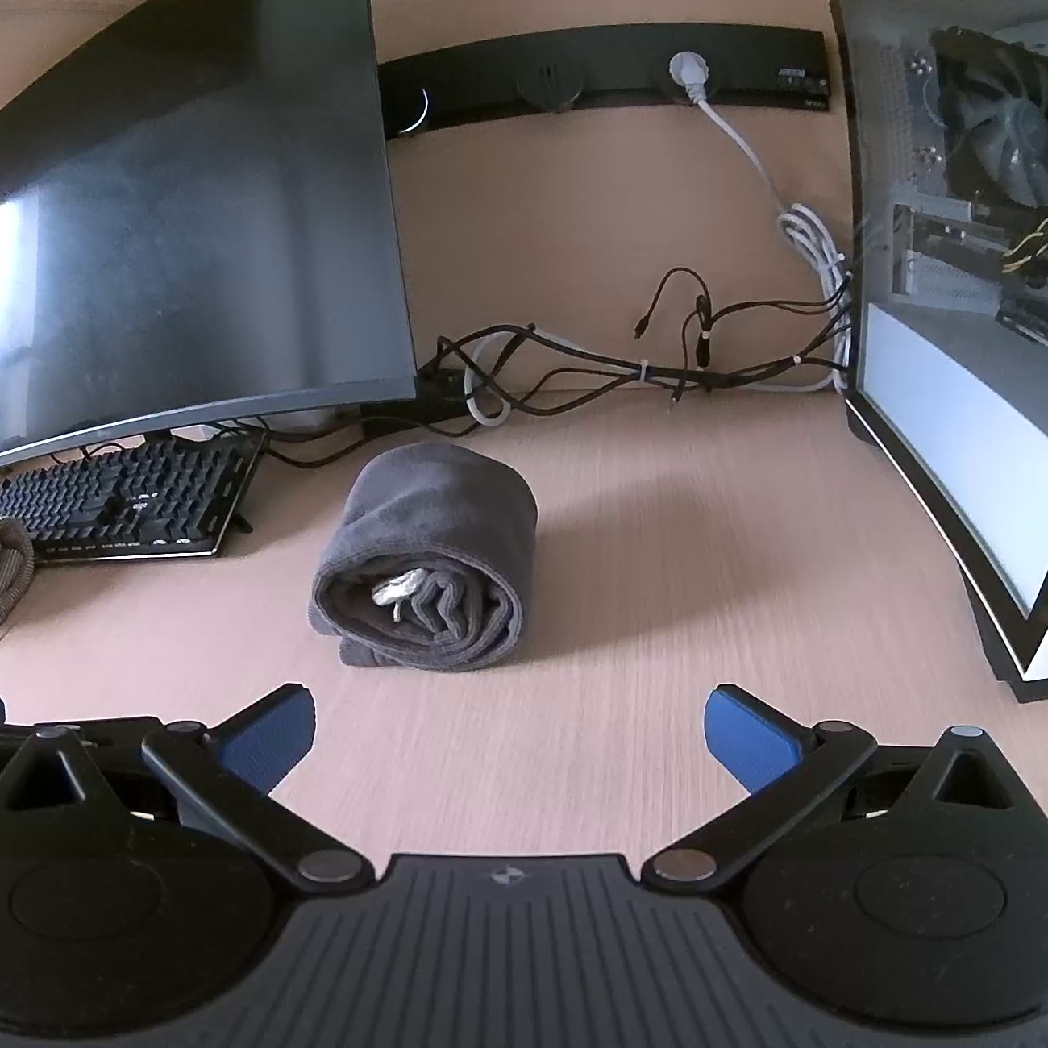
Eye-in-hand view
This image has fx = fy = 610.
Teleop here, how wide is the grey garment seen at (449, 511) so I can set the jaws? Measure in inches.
4.2

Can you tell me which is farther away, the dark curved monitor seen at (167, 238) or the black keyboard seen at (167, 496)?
black keyboard

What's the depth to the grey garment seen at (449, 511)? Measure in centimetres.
31.0

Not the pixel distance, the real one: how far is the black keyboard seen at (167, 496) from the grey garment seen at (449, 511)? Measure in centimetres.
31.0

